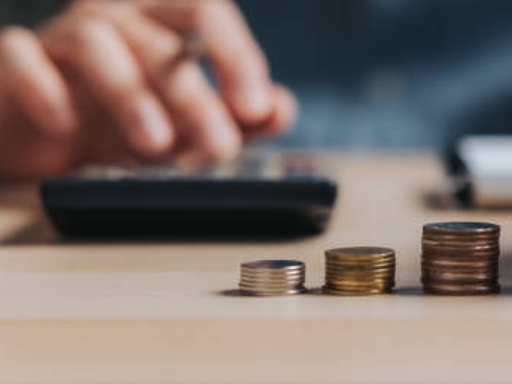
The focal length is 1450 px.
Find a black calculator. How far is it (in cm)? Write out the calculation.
Pixel: (195, 200)
Edge pixels: (44, 206), (334, 194)
Apparent span = sqrt((334 - 44)**2 + (206 - 194)**2) = 290 px
Actual span ~ 10.2 cm
Distance = focal length * actual span / apparent span = 1450 * 10.2 / 290 = 51.0 cm
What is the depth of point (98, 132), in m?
0.731
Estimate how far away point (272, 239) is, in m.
0.521
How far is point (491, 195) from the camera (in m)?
0.588
